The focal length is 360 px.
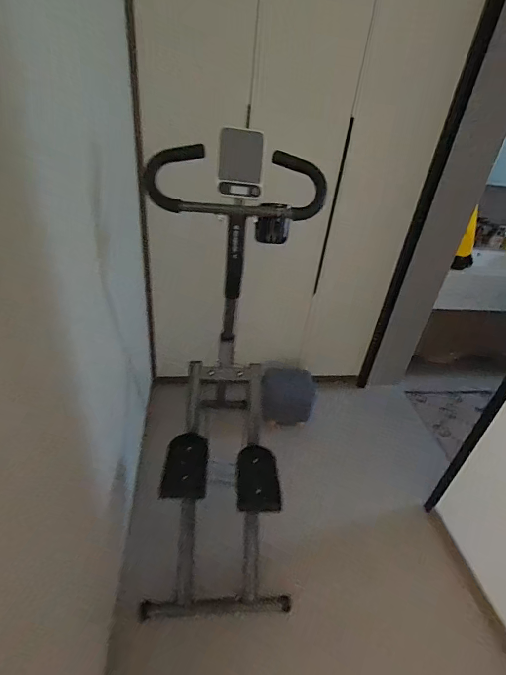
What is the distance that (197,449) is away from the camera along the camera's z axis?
1215mm

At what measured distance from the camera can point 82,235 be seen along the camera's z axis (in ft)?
2.615

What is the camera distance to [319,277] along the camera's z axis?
5.977ft

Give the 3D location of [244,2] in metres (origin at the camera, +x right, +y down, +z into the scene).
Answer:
(-0.029, -1.180, 1.242)

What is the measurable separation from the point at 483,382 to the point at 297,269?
49.61 inches

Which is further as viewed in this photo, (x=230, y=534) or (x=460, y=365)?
(x=460, y=365)

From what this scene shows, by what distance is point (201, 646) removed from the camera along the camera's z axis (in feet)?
3.831

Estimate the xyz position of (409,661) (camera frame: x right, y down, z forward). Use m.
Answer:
(0.488, 1.010, 1.124)

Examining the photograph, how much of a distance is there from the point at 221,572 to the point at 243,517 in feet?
0.618

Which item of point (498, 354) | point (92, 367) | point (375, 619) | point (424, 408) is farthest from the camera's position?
point (424, 408)

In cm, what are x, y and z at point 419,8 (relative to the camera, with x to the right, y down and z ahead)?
(60.7, -119.5, 127.7)

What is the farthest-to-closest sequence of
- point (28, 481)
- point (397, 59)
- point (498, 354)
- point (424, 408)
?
point (424, 408), point (498, 354), point (397, 59), point (28, 481)

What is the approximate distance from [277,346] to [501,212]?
5.885 ft

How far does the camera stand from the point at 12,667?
2.886 ft

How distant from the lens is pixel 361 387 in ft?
7.310

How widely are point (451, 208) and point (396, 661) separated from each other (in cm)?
179.6

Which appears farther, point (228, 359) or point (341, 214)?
point (341, 214)

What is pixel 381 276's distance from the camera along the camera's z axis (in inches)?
73.74

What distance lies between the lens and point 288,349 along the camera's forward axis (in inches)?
78.93

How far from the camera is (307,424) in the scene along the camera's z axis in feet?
6.756

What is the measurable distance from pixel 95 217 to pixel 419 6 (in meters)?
1.407

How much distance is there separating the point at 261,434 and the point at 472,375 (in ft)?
4.192

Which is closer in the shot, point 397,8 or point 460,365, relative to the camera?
point 397,8
